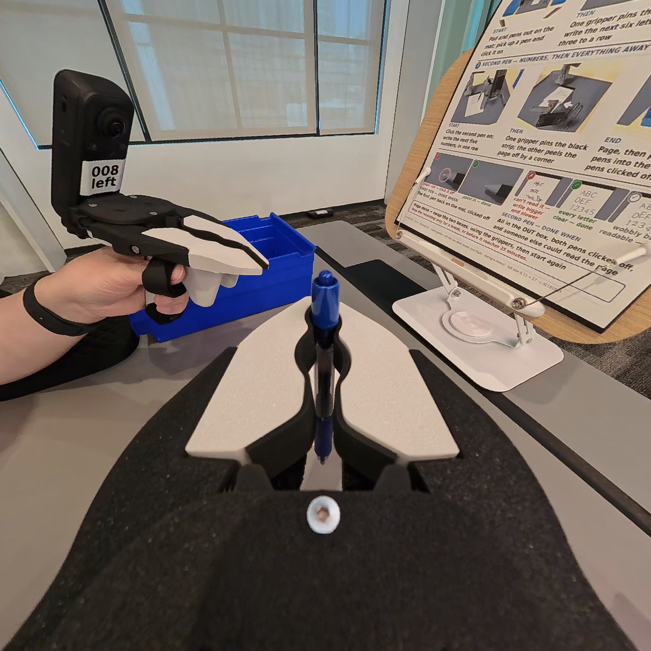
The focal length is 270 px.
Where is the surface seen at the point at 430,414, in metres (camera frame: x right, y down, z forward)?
(0.028, 0.024, 0.072)

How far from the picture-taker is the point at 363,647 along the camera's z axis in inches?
1.42

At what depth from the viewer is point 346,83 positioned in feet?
8.832

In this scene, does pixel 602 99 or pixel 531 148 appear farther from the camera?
pixel 531 148

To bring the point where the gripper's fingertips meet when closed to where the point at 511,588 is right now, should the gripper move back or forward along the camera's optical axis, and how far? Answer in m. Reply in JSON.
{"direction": "back", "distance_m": 0.101}

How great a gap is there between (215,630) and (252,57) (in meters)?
3.237

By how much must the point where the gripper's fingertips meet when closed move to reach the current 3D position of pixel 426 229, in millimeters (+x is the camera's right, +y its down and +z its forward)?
(139, -122, 231)

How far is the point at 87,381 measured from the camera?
370 millimetres

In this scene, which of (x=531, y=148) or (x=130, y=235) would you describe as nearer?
(x=130, y=235)

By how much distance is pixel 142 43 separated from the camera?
6.375 ft

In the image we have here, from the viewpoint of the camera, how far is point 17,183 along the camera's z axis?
6.230 feet

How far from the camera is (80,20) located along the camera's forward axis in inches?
69.44

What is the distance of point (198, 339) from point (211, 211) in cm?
267.2

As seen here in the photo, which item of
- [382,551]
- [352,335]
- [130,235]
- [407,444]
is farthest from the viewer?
[130,235]

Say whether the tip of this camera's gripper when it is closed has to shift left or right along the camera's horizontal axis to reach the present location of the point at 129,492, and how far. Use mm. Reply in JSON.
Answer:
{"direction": "left", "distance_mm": 39}

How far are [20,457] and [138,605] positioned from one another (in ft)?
1.324

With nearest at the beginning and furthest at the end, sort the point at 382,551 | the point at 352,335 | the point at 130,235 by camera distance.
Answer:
the point at 382,551, the point at 352,335, the point at 130,235

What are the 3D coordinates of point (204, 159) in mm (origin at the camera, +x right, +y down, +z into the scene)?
(-1074, -1475, 2427)

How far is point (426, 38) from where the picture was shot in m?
2.465

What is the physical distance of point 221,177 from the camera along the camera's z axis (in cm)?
255.8

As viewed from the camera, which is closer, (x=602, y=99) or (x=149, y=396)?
(x=602, y=99)

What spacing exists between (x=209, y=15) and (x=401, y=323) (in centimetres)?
294.9

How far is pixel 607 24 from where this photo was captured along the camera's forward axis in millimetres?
231

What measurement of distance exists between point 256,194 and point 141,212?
2.889m

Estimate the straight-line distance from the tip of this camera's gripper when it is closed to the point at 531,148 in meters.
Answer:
0.297

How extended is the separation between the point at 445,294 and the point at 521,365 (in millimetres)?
187

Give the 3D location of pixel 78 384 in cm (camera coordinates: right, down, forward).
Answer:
(-33.0, 7.9, 36.5)
